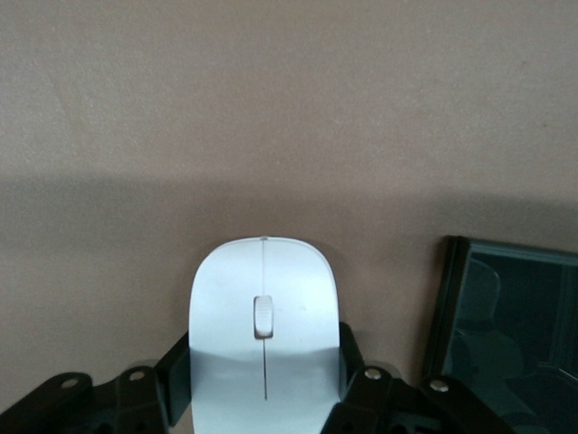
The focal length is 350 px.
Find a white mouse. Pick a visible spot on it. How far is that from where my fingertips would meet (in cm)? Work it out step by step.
Where the fingertips would meet: pixel (269, 353), depth: about 16.4 cm
White mouse: pixel (264, 320), depth: about 13.0 cm
Ahead = object depth - fingertip depth = 13.0 - 16.4 = -3.4 cm
Right of the fingertips: about 0.0 cm
Down from the fingertips: about -2.5 cm
Distance = sqrt(ahead^2 + right^2 + down^2) = sqrt((-3.4)^2 + 0.0^2 + (-2.5)^2) = 4.2 cm
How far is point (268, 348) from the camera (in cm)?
12.9
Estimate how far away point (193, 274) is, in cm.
14.5
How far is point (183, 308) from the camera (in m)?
0.147
